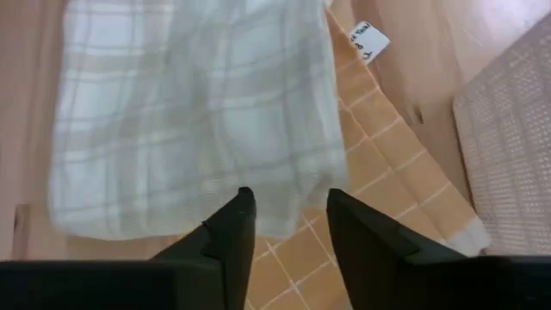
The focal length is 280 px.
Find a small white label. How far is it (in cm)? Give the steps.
Location: (370, 40)
Endpoints: (354, 28), (379, 53)
Apparent size = √((379 - 354)² + (53 - 28)²) = 35 px
True size ≈ 3.5 cm
Distance = focal length · true size / apparent size = 280 · 3.5 / 35 = 28.0 cm
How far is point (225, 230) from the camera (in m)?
0.071
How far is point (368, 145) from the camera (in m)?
0.234
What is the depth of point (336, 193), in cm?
10.3
